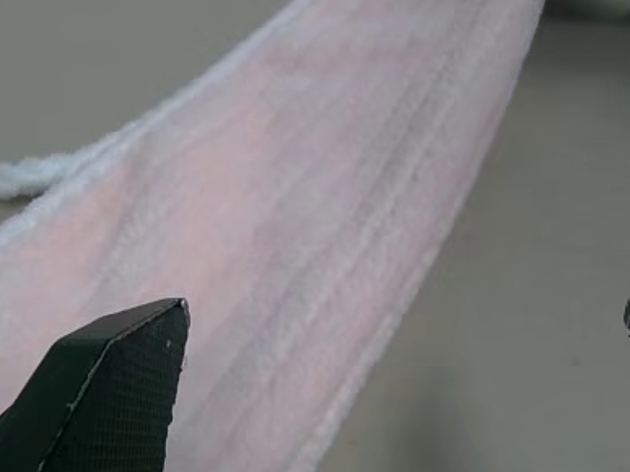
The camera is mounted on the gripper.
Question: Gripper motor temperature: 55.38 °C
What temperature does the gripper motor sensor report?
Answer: The gripper motor temperature is 55.38 °C.

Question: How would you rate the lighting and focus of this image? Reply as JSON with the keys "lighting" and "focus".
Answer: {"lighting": "dim", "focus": "slightly soft"}

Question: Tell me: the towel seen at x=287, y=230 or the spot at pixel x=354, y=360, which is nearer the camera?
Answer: the spot at pixel x=354, y=360

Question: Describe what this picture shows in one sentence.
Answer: A pale pink, fuzzy cloth is stretched diagonally over a plain grey surface, with a dark gripper finger in the lower left corner.

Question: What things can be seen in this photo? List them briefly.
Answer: Pink fuzzy cloth, dark gripper finger, grey surface

